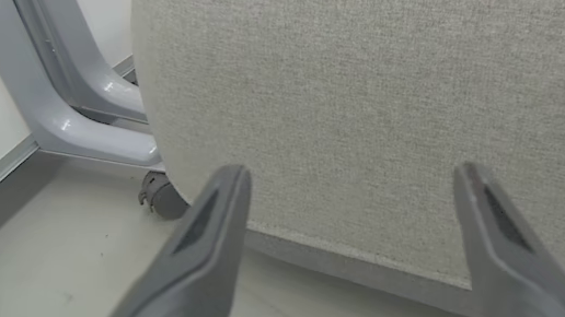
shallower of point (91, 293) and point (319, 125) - point (319, 125)
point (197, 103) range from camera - 35.5 centimeters
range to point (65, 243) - 59.7 centimeters
